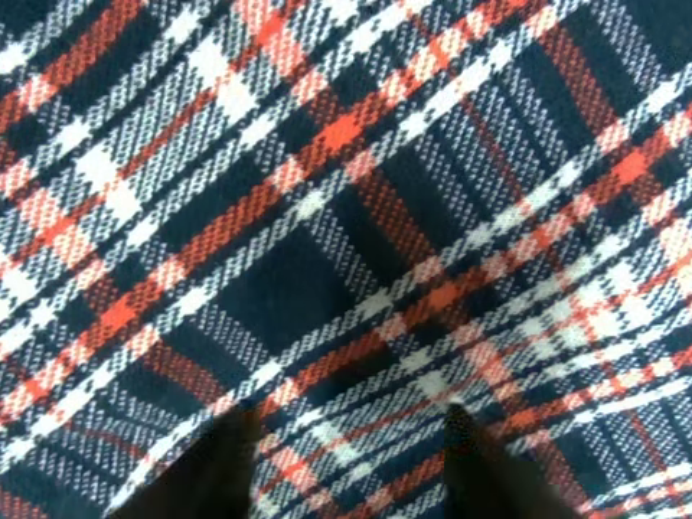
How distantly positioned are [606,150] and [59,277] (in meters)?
0.103

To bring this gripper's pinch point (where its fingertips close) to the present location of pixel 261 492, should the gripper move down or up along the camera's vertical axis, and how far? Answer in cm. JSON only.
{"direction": "down", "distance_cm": 1.8}

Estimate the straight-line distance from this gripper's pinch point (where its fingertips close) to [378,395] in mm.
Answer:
9

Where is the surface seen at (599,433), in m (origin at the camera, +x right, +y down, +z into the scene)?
(0.054, 0.037, 0.099)

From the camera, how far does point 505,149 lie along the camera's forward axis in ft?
0.271

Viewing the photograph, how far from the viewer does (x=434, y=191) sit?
85mm

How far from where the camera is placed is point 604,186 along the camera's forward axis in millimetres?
84

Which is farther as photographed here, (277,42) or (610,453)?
(610,453)

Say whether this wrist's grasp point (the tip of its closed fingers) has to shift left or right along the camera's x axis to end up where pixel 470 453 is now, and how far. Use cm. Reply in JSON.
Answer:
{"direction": "right", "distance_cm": 1.9}

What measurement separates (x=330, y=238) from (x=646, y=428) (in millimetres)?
78

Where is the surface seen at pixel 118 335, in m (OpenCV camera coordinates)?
(-0.044, 0.015, 0.091)

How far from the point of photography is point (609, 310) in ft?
0.294

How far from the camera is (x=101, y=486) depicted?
9.8 cm

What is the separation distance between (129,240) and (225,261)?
18 mm

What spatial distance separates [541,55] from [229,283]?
0.069 meters

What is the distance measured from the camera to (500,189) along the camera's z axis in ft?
0.276

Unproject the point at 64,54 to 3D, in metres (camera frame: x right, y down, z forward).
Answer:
(-0.048, -0.035, 0.080)

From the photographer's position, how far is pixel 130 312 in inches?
3.54

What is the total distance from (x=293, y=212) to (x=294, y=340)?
26mm

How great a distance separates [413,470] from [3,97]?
0.108 meters

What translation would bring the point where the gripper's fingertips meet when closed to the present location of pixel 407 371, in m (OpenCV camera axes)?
(0.012, -0.011, 0.000)

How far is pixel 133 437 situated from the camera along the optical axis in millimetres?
96

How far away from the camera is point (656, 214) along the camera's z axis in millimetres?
84
